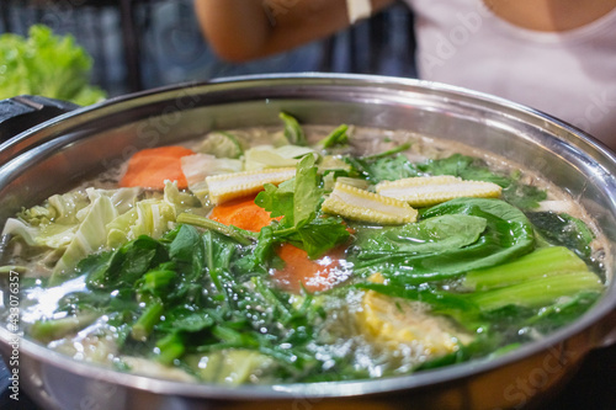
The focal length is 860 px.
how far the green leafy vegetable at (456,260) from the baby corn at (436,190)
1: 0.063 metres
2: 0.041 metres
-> 1
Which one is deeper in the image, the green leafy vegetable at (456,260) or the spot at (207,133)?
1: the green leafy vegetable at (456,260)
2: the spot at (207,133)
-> 2
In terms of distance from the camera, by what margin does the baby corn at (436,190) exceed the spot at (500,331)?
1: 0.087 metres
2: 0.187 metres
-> 1
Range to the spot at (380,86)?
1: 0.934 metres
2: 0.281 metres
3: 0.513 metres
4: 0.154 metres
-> 3
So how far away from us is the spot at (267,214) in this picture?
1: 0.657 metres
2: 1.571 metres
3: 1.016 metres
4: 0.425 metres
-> 4
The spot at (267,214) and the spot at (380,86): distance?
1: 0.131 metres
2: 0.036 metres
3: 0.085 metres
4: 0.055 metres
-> 1
